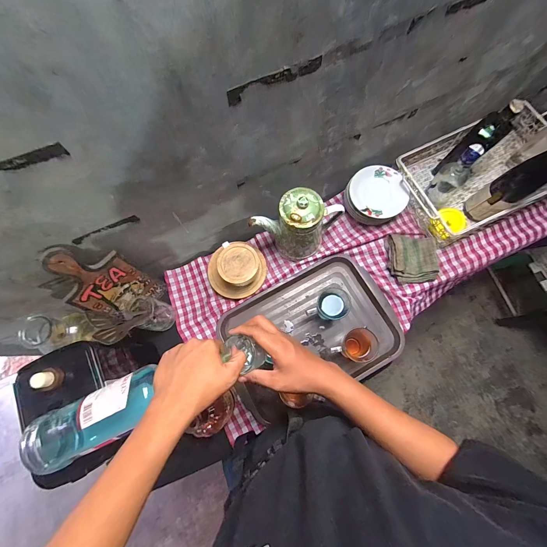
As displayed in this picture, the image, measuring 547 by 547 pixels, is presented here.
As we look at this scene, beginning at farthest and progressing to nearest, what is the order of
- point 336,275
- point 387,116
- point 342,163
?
point 336,275
point 342,163
point 387,116

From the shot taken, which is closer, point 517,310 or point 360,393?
point 360,393

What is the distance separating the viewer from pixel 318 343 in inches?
27.02

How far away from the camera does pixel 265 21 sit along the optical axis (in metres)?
0.31

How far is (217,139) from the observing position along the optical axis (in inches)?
16.95

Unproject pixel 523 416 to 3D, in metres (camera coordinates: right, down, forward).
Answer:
(1.219, 0.699, 1.303)

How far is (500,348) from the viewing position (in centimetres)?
137.9

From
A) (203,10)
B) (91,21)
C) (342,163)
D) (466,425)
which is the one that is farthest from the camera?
(466,425)

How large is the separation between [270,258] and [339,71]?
1.476 feet

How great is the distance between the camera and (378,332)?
2.252ft

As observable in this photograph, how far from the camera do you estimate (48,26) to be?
0.24 m

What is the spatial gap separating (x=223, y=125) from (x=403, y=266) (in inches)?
20.49

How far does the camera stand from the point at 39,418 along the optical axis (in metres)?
0.36

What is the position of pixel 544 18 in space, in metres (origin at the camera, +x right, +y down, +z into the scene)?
(0.509, -0.481, 0.502)

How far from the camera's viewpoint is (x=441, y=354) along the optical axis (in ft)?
4.48

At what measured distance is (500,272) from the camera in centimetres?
134.4

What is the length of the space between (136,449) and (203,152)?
16.51 inches

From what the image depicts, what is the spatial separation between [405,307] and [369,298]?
0.294 feet

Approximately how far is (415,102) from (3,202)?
0.76 metres

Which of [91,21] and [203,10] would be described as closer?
[91,21]

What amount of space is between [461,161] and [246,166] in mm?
463

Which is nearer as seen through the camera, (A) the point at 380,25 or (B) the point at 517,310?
(A) the point at 380,25

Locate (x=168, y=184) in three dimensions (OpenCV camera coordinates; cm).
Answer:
(-18.7, -15.8, 47.3)
